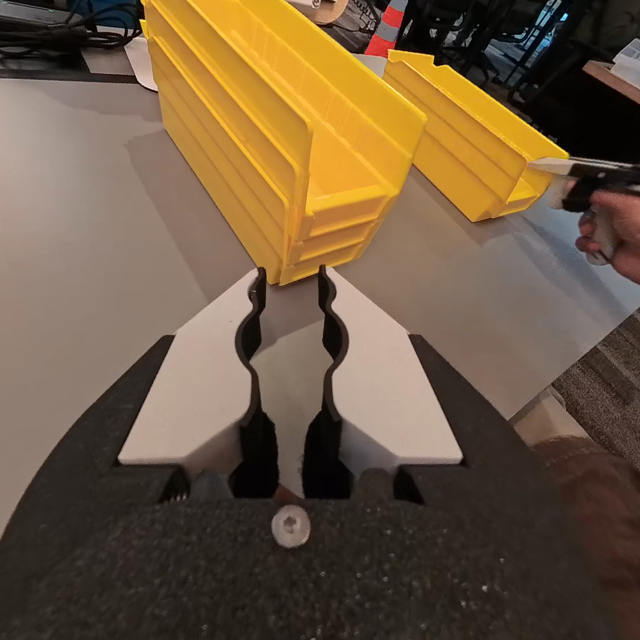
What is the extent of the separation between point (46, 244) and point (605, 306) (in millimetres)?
636

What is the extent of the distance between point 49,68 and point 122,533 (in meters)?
0.566

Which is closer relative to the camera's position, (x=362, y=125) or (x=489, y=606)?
(x=489, y=606)

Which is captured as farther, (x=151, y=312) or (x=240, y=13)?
(x=240, y=13)

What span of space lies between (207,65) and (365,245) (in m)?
0.190

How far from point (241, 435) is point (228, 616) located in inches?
1.20

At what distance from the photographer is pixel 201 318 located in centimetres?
9.9

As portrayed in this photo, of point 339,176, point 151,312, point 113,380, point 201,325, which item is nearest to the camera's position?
point 201,325

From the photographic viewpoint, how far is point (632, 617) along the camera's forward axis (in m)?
0.251

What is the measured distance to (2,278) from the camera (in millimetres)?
219

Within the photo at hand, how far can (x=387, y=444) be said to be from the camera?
68 mm

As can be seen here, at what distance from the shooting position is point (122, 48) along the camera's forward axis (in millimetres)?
442

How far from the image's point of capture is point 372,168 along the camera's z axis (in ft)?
0.862

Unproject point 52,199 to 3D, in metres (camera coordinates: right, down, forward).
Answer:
(-0.243, -0.110, 0.267)

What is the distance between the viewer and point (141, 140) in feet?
1.132

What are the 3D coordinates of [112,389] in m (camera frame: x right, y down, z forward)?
(-0.050, 0.017, 0.075)

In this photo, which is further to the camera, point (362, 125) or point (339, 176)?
point (339, 176)

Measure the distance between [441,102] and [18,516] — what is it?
0.551m

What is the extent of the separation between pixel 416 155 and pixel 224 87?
1.223 ft

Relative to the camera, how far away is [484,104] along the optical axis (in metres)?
0.483

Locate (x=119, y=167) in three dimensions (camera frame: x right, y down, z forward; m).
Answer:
(-0.211, -0.161, 0.314)

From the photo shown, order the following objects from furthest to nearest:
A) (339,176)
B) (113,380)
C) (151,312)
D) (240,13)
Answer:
(240,13) > (339,176) > (151,312) > (113,380)

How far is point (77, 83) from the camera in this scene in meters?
0.366
